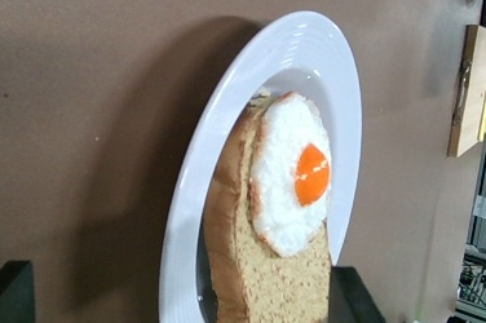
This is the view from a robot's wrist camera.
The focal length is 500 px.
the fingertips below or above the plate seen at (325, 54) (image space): below
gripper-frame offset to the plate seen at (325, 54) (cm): 8 to the right; 8 up; 14 forward
